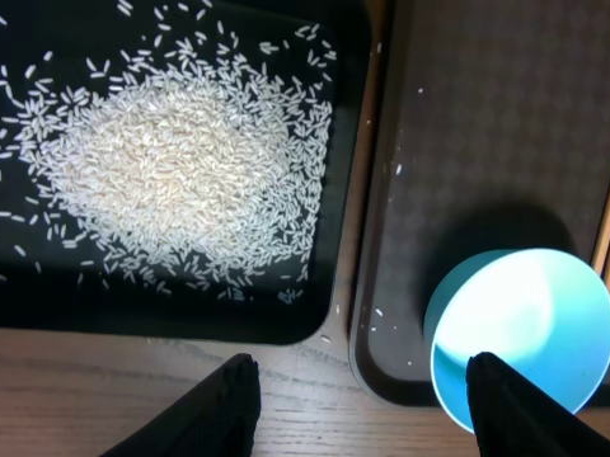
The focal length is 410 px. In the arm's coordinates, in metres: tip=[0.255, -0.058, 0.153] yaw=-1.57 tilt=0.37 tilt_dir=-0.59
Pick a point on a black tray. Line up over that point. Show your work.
Black tray: pixel (81, 29)
Spot straight below the gripper: (302, 245)
Error right in the image ≈ -0.111 m
Error up in the image ≈ 0.116 m
Image right, in the arm's axes = (cos(yaw), sin(yaw)) = (cos(-1.57), sin(-1.57)) = (0.001, -1.000)
Image up, in the arm's axes = (-sin(yaw), cos(yaw)) = (1.000, 0.001)
Move = error right × image right + error up × image up = -0.111 × (0.001, -1.000) + 0.116 × (1.000, 0.001) = (0.116, 0.111) m
Goal = tip + move = (0.255, -0.058) + (0.116, 0.111) = (0.371, 0.053) m
Length of the move = √(0.116² + 0.111²) = 0.161 m
Lined up before moving (within 0.02 m)? 0.161 ≥ 0.02, so no
